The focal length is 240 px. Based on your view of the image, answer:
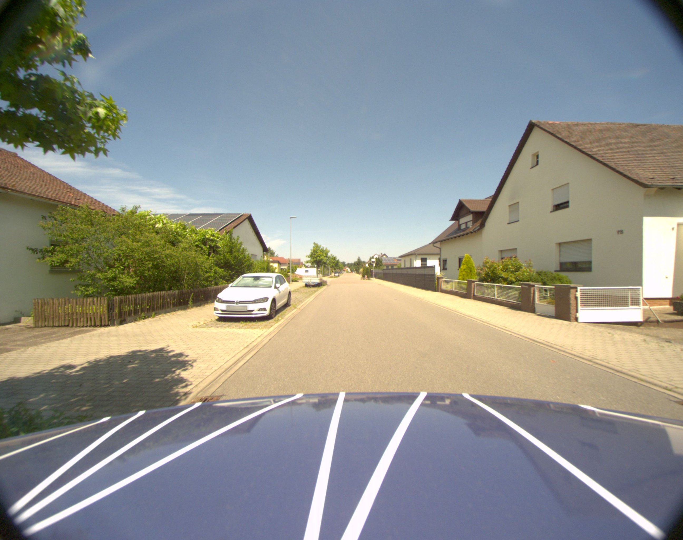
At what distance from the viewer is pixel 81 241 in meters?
6.61

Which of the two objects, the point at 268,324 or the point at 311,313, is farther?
the point at 311,313

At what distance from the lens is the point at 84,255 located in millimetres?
6960

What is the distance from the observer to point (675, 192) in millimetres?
8185

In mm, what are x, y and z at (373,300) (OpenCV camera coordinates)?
(1584, 1421, 12326)

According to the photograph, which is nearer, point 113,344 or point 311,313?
point 113,344

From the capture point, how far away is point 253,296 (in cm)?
737

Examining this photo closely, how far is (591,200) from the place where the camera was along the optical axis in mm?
9747

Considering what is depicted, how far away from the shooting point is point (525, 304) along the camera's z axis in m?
8.46

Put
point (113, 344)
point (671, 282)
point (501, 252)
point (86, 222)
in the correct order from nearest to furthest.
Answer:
point (113, 344)
point (86, 222)
point (671, 282)
point (501, 252)

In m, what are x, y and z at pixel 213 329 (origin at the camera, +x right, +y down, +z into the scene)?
(-3.69, 1.61, 6.83)

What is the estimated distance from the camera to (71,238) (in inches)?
253

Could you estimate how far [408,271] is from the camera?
78.0ft

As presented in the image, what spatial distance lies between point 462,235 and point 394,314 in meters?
14.4

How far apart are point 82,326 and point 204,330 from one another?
2924mm

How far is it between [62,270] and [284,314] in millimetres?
6846

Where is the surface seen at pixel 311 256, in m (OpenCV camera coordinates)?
(-3.38, -1.73, 26.28)

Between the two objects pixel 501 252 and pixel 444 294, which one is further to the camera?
pixel 501 252

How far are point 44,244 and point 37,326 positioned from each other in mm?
2123

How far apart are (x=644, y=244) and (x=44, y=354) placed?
16773 millimetres

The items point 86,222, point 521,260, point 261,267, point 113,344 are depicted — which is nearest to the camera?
point 113,344

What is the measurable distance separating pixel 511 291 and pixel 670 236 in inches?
194

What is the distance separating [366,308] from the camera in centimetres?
986
